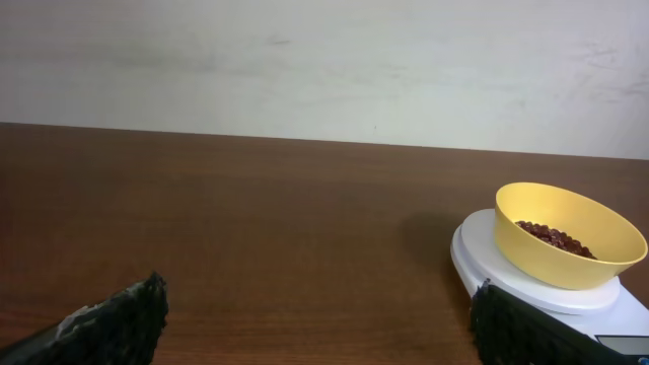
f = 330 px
The white scale @ 600,310 is the target; the vertical direction the pale-yellow bowl @ 537,203 needs to travel in the image is down.
The gripper lines up with the white scale @ 600,310 by moving to the right.
